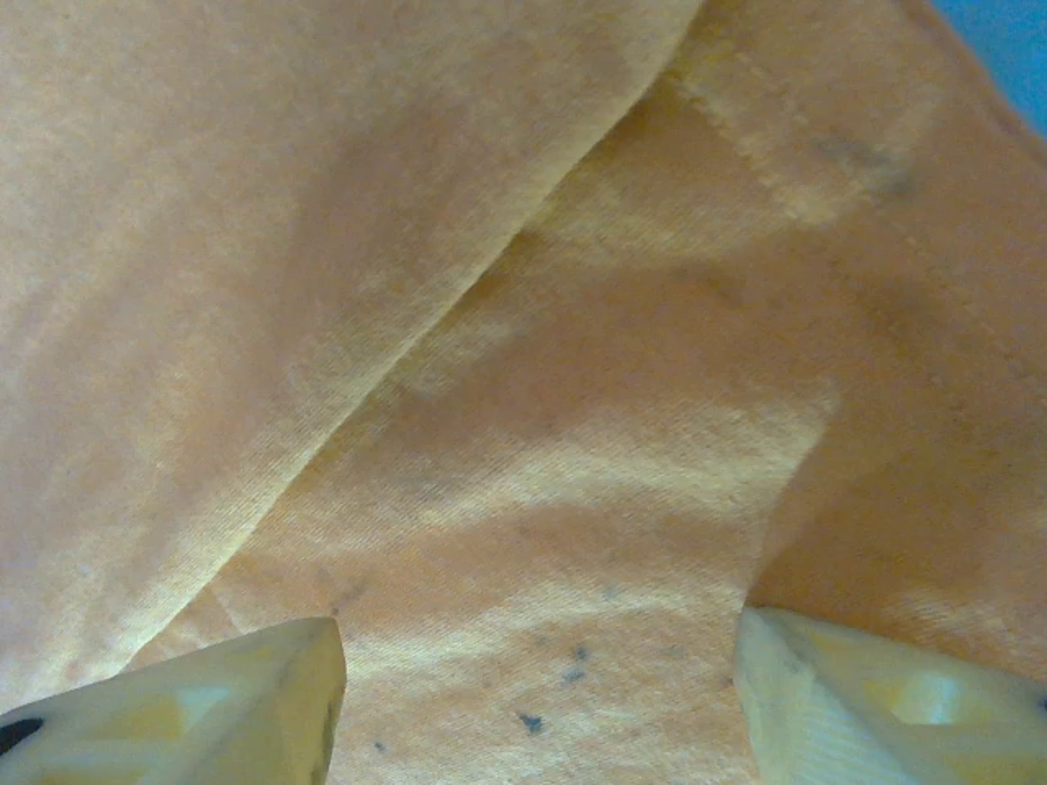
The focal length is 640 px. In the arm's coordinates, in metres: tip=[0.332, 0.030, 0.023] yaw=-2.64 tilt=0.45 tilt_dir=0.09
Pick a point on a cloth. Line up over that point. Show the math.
Cloth: at (573, 409)
Where the gripper would land: (569, 599)
Error right in the picture: about 0.001 m
Error up in the picture: about 0.033 m
Picture right, in the arm's axes = (cos(yaw), sin(yaw)) = (cos(-2.64), sin(-2.64)) = (-0.877, -0.481)
Picture up, in the arm's axes = (-sin(yaw), cos(yaw)) = (0.481, -0.877)
Move = error right * picture right + error up * picture up = 0.001 * (-0.877, -0.481) + 0.033 * (0.481, -0.877) = (0.015, -0.029) m
Target = tip + move = (0.332, 0.030) + (0.015, -0.029) = (0.347, 0.001) m
Length of the move = sqrt(0.015^2 + (-0.029)^2) = 0.033 m
Lined up before the move (within 0.02 m)? 0.033 >= 0.02, so no
